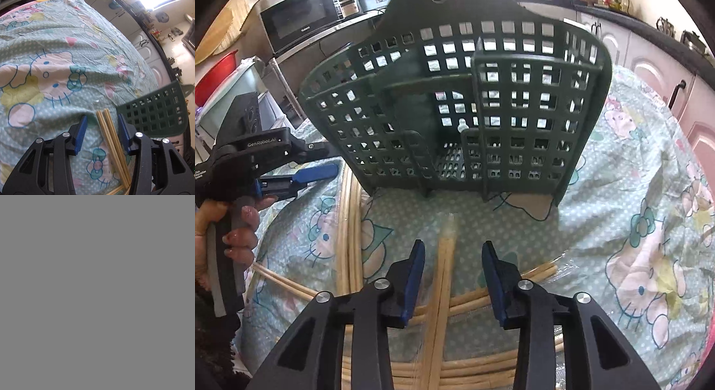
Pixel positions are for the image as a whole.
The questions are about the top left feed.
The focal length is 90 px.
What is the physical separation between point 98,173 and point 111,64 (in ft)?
0.712

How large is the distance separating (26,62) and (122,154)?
0.207 meters

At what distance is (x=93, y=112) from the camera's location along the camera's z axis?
132mm

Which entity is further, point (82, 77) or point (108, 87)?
point (108, 87)

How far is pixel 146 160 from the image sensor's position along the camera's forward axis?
0.047 meters

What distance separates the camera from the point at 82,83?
0.441 ft

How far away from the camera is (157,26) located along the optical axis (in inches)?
48.43

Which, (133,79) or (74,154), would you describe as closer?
(74,154)

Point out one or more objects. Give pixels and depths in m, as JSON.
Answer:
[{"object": "Hello Kitty tablecloth", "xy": [41, 59], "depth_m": 0.097}]

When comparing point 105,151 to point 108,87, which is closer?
point 105,151

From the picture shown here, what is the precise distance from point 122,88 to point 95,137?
13.0 centimetres

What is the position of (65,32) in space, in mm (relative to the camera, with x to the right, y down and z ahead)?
(-63, -125, 139)

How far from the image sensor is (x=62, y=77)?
0.374 ft

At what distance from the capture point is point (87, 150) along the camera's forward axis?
4.23 inches

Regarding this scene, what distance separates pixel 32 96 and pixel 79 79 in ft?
0.232

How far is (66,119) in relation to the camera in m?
0.103

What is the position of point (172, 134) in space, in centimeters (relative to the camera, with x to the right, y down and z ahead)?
(9.8, 5.0, 8.5)

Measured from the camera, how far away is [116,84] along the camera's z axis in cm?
19.4
